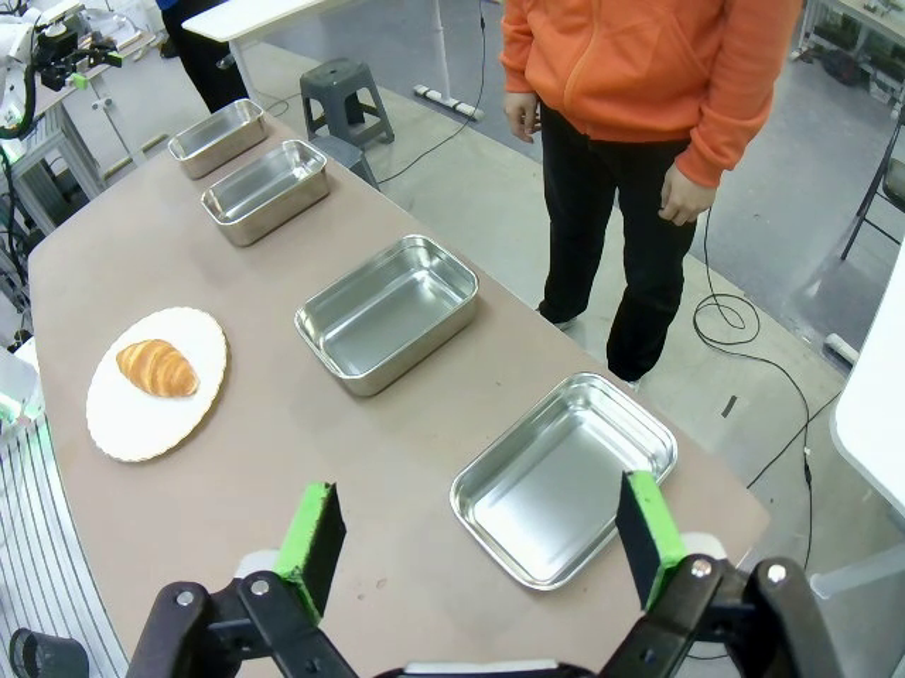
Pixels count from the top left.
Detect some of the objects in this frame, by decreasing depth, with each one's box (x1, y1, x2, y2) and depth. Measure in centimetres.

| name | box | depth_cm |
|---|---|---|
| gray plastic stool | [300, 58, 395, 147] | 185.2 |
| gray plastic stool | [311, 136, 379, 191] | 152.7 |
| rectangular metal tray | [168, 99, 267, 179] | 87.7 |
| rectangular metal tray | [201, 140, 329, 246] | 74.7 |
| rectangular metal tray | [296, 234, 478, 396] | 58.6 |
| croissant | [116, 339, 198, 397] | 54.2 |
| white round plate | [86, 308, 228, 462] | 53.5 |
| rectangular metal tray | [450, 373, 677, 590] | 45.3 |
| white table | [812, 250, 905, 599] | 44.2 |
| white table | [30, 116, 766, 677] | 42.2 |

